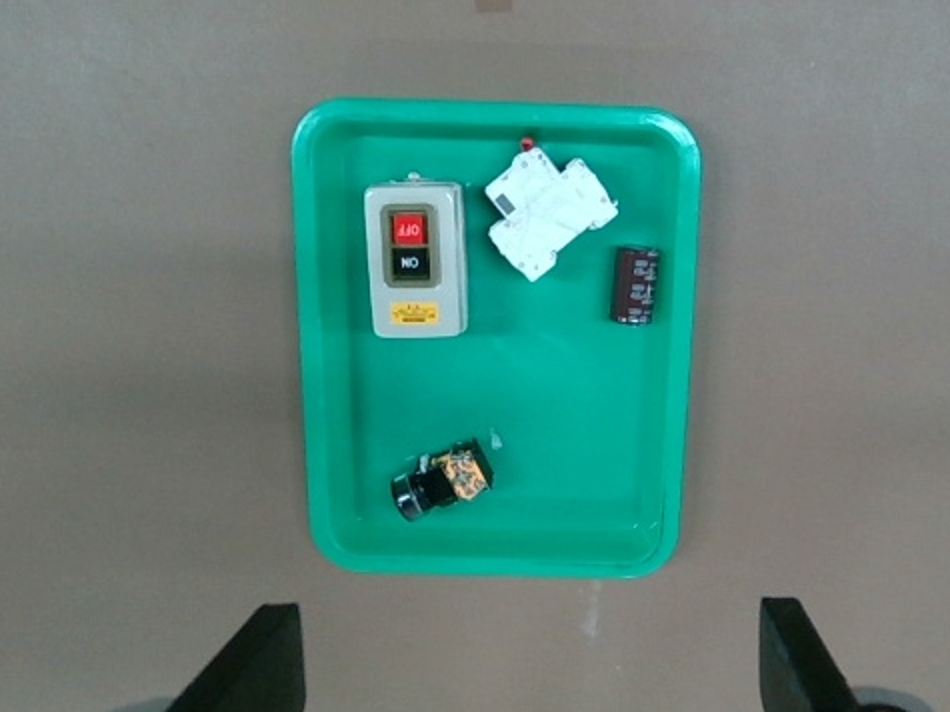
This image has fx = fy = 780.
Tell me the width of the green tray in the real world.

about 263 millimetres

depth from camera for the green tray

about 562 millimetres

